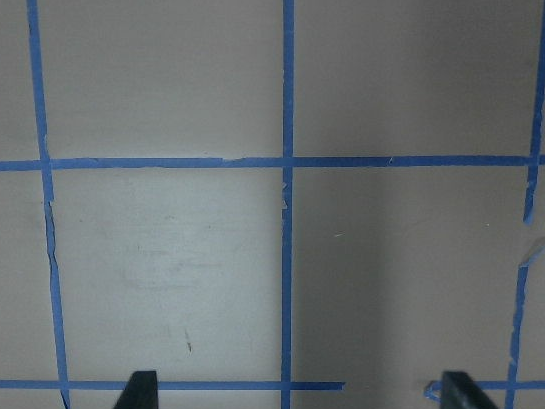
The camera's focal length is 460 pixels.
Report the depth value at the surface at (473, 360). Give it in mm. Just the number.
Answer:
492
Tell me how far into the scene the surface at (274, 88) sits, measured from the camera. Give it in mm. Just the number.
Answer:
445
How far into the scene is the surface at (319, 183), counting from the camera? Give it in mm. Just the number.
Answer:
460
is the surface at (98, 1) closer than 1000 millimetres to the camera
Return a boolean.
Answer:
true
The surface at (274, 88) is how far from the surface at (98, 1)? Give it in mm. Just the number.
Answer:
183
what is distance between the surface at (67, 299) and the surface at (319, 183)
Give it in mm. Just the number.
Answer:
287
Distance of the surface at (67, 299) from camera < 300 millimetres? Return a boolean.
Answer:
false
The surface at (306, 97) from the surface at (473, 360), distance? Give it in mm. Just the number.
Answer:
326
